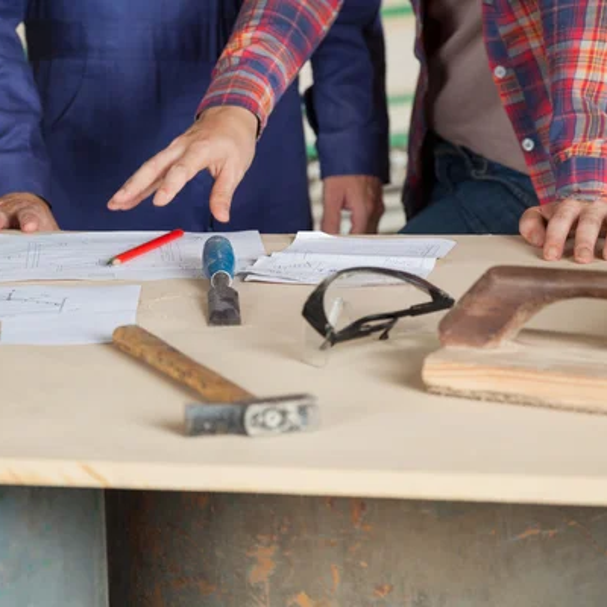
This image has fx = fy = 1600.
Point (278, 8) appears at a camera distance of 2.258 m.
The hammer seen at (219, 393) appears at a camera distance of 1.430 m.
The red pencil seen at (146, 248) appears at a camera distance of 1.893 m.
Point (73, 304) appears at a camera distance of 1.707 m.
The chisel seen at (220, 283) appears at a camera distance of 1.737 m.
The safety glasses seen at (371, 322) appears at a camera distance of 1.594 m.
